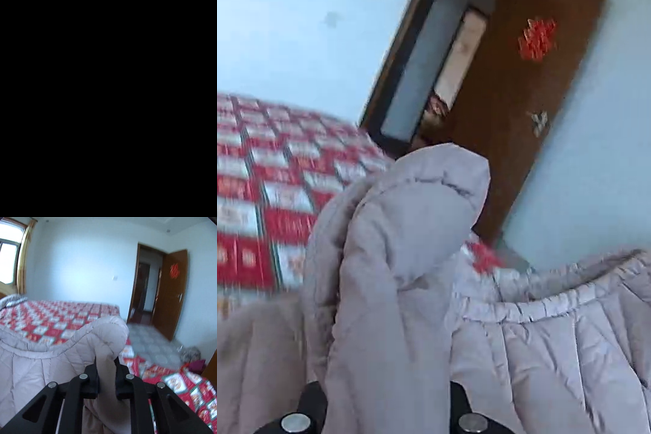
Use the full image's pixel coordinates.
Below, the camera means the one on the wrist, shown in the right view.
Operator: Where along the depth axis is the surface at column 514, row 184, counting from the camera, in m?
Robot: 2.398 meters.
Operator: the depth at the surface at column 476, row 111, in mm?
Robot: 2750 millimeters.
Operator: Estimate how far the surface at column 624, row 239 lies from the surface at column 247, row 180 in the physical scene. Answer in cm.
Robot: 189.1 centimeters.
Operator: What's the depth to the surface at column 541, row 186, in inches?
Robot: 92.4 inches.
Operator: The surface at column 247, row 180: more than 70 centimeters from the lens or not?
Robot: No.
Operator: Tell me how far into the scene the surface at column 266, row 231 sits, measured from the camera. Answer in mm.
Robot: 451 millimeters.
